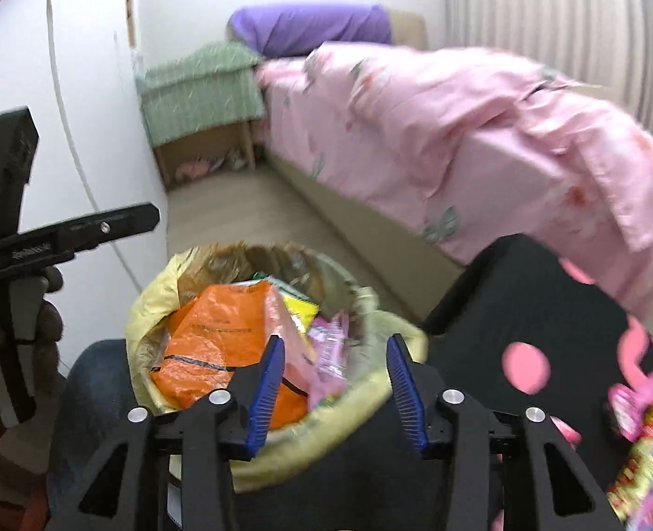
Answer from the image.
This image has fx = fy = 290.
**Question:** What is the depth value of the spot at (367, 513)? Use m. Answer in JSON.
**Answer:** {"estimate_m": 0.11}

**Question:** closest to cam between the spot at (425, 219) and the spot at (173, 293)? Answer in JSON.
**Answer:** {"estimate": "spot at (173, 293)"}

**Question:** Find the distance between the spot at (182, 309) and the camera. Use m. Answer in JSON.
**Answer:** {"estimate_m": 0.25}

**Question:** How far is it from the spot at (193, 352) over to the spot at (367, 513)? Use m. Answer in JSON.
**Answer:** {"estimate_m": 0.18}

